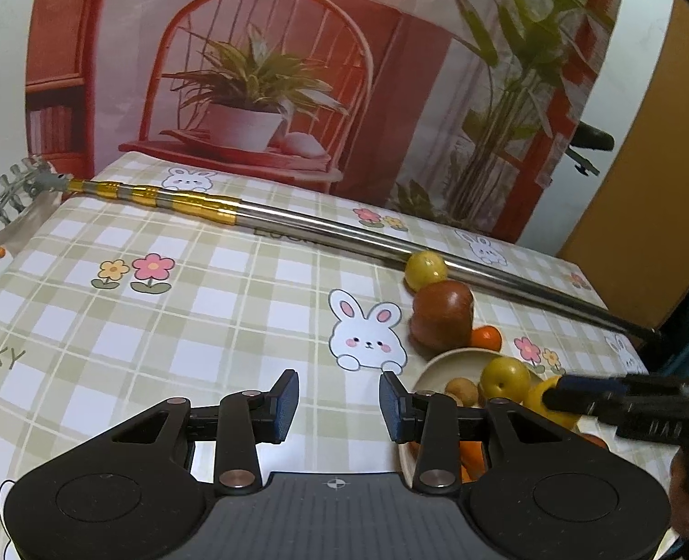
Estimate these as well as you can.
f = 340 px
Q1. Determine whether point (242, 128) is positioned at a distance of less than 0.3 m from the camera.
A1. Nope

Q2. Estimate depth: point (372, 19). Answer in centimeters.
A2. 47.6 cm

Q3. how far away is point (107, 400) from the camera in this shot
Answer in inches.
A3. 7.0 in

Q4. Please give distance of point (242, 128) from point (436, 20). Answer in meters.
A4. 0.429 m

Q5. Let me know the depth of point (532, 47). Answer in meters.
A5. 0.510 m

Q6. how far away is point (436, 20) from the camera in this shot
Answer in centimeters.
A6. 48.1 cm

